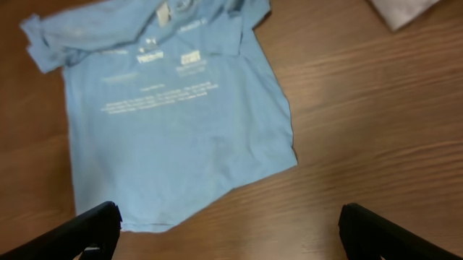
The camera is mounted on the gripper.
Quick sanity check: is the blue cloth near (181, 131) closer than 52 centimetres to the end effector tips? Answer: yes
